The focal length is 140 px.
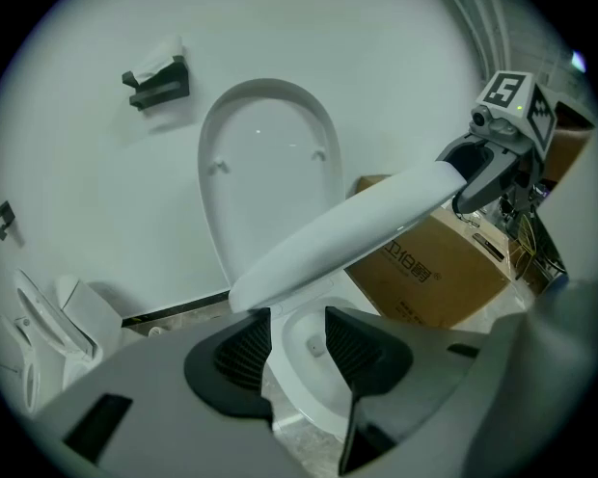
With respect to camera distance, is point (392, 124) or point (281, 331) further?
point (392, 124)

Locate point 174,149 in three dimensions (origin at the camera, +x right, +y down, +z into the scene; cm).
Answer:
(-39.7, -28.5, 33.5)

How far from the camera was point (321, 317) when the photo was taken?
1.810 feet

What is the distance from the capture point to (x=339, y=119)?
495 millimetres

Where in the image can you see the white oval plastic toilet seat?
(366, 227)

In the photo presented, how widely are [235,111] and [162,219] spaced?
48.3cm

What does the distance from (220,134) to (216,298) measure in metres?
0.90

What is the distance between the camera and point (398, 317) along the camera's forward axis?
69.4 centimetres

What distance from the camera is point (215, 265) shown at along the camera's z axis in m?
0.68

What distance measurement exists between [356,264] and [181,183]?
1.04m

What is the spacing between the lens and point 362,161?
2.213 feet

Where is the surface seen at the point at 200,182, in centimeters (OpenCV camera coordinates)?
(-18.8, -10.8, 23.7)

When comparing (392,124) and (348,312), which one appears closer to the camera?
(348,312)

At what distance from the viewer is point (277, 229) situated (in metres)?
0.41

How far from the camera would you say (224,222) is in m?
0.33

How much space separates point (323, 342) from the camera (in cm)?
56.8

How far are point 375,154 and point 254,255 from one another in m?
0.80

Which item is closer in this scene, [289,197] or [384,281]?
[289,197]
